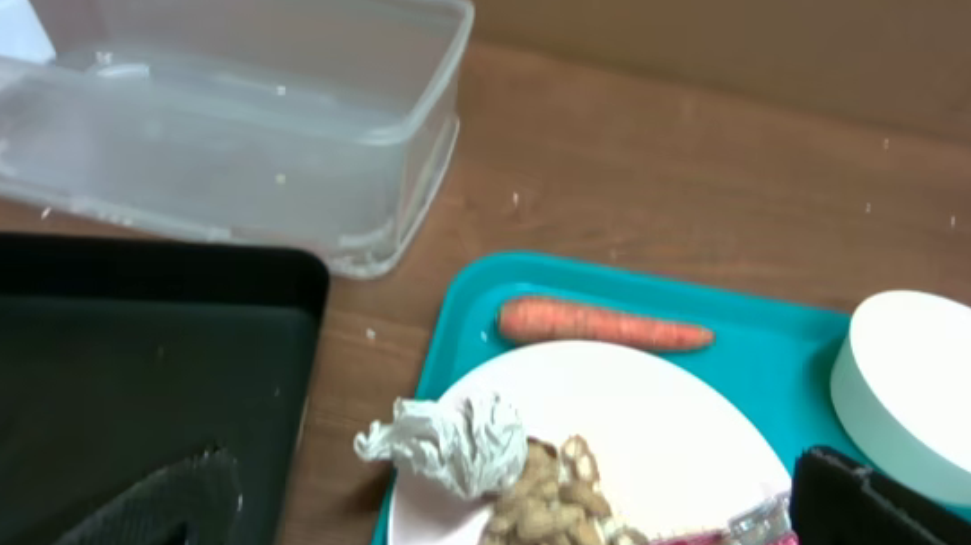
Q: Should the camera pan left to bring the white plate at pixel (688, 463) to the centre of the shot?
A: no
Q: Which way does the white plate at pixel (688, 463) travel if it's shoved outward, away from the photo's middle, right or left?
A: right
